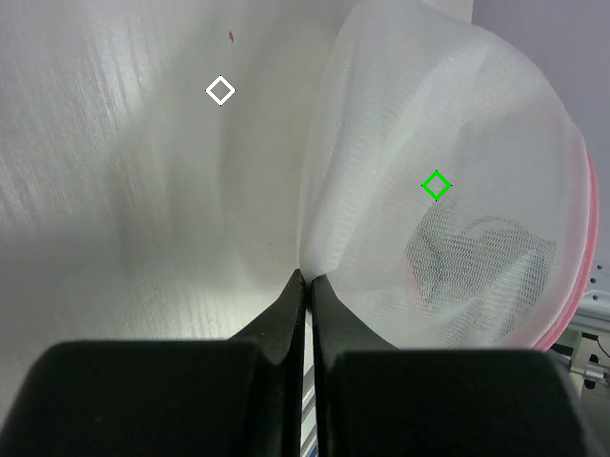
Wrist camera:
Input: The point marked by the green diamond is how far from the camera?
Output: about 16.2 centimeters
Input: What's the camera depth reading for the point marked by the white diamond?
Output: about 14.4 centimeters
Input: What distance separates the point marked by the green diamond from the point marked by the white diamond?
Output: about 9.7 centimeters
